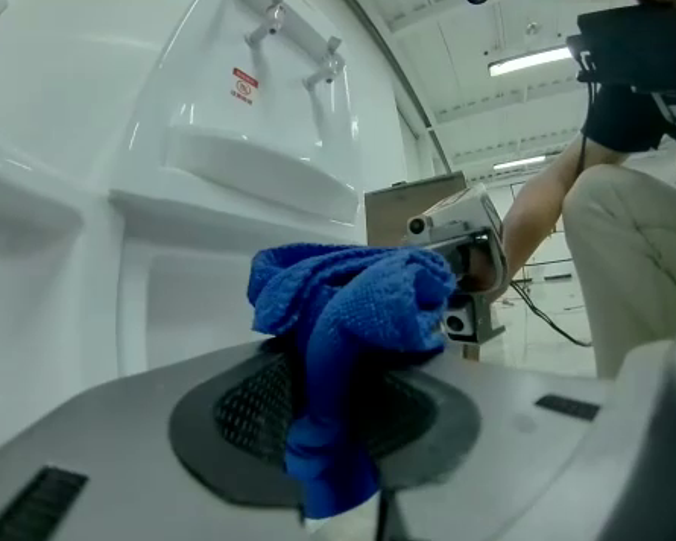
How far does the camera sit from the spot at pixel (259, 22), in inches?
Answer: 7.5 inches
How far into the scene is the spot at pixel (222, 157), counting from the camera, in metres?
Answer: 0.135 metres
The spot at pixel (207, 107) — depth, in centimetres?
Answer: 15.8 centimetres
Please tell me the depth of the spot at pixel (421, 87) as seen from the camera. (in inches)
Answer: 85.0 inches
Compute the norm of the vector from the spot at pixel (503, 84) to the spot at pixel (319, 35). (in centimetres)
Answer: 336.3 centimetres
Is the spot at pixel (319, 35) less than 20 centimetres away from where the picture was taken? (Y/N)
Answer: N
